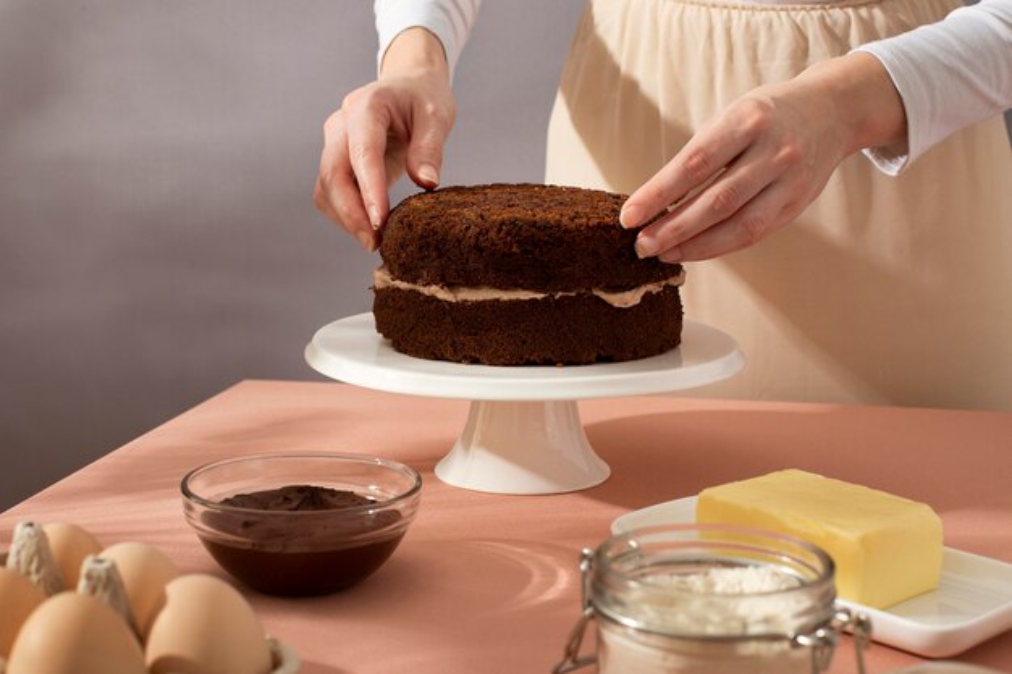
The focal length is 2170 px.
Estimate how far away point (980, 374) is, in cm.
156.3
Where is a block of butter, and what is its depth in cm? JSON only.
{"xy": [844, 529], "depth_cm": 100.5}
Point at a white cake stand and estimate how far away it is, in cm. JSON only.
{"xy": [519, 401], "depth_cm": 124.7}
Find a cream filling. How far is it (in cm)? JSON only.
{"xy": [518, 293], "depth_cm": 124.7}
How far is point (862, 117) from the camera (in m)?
1.273
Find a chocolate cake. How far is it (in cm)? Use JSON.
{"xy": [522, 278], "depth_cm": 124.4}
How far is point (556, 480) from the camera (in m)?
1.235
